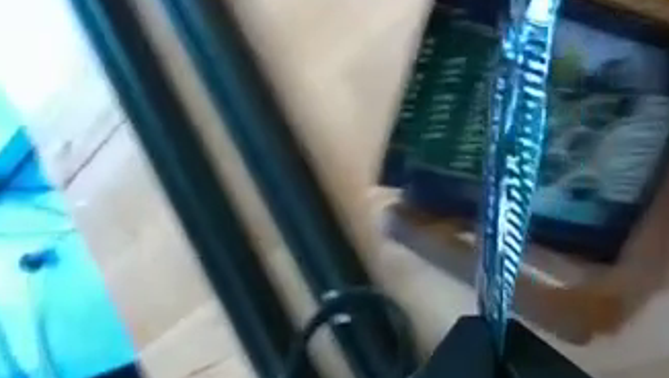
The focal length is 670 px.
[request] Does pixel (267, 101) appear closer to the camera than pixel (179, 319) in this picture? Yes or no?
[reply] Yes
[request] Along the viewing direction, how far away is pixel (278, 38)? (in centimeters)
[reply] 29.5
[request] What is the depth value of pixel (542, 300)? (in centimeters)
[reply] 17.8
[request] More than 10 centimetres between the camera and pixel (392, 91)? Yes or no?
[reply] Yes
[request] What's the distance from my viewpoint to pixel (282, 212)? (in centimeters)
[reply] 28.4
